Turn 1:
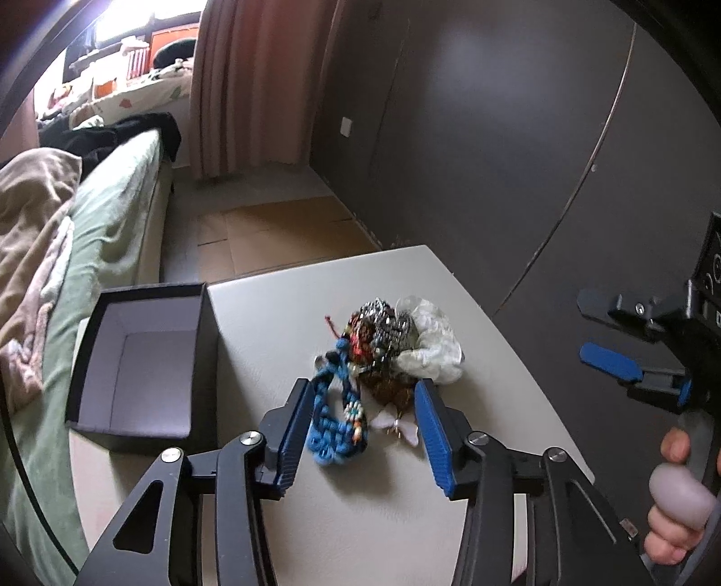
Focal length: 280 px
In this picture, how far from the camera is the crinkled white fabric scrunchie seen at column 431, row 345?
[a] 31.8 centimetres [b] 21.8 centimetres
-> b
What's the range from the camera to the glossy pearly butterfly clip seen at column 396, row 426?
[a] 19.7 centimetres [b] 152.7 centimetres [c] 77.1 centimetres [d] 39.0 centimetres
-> a
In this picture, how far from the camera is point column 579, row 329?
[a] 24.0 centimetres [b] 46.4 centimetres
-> b
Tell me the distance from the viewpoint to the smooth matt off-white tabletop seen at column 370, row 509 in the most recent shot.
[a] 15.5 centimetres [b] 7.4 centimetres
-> a
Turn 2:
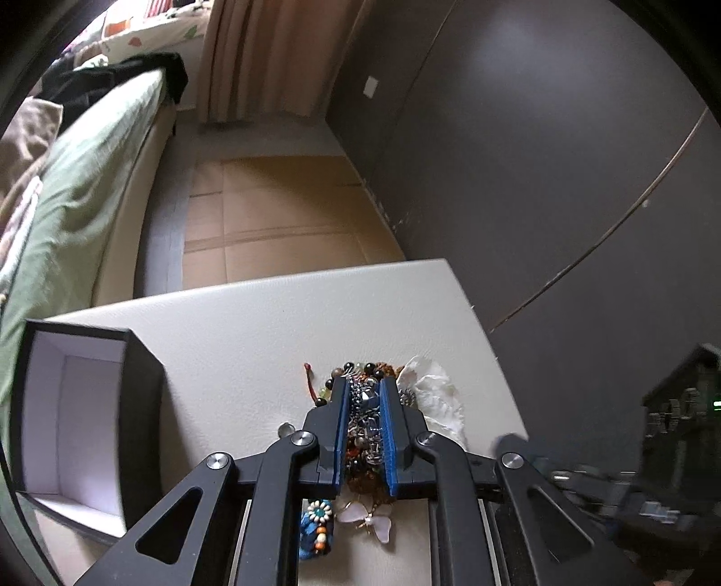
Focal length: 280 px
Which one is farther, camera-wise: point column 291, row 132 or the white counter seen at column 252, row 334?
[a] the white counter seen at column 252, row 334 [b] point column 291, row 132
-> b
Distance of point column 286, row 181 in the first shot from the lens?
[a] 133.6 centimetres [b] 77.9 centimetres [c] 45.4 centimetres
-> a
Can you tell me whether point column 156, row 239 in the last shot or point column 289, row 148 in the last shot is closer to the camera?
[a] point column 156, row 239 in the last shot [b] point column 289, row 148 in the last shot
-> a
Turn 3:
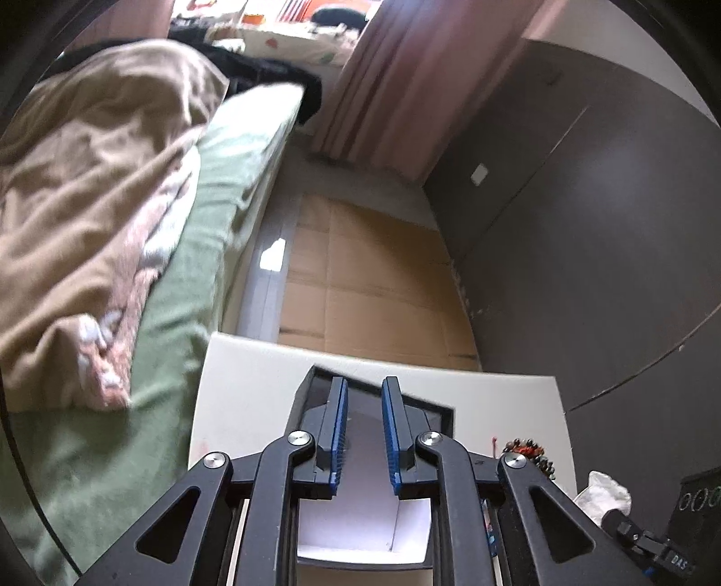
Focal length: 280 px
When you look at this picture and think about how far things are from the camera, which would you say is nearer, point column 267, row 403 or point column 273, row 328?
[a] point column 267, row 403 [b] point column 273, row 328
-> a
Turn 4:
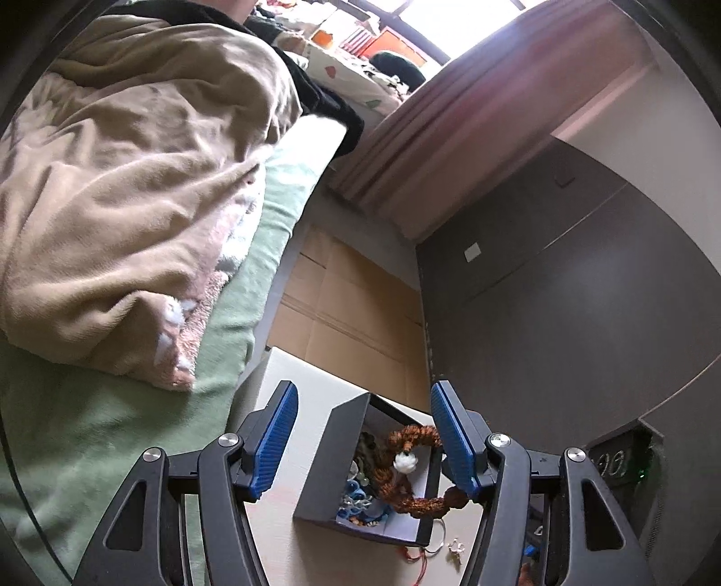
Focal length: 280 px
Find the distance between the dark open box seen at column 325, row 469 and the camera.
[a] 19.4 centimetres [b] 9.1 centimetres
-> a
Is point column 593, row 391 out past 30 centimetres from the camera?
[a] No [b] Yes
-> b
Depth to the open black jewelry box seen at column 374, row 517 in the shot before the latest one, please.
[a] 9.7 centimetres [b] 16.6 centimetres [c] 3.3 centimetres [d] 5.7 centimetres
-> b
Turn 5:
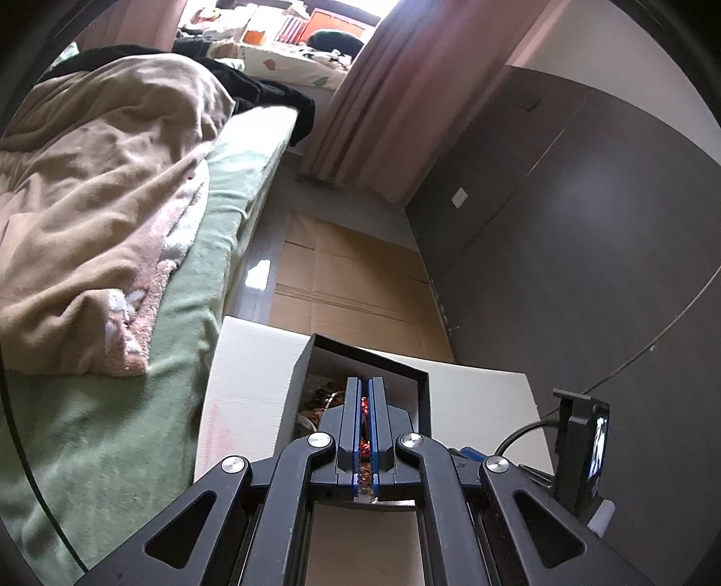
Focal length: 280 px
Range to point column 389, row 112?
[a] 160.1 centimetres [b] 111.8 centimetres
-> b
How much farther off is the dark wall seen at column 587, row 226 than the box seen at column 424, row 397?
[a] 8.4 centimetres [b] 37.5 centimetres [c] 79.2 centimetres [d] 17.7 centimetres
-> b
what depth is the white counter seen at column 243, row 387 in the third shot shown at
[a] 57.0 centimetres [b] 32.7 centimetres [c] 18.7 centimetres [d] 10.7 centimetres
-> c
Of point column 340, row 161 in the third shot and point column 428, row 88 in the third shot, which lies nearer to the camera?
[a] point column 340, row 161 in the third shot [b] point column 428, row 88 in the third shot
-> b
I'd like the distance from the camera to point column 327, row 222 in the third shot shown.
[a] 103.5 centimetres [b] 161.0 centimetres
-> a
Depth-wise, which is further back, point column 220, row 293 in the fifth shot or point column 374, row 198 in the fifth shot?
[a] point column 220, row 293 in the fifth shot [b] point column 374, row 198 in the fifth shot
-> b
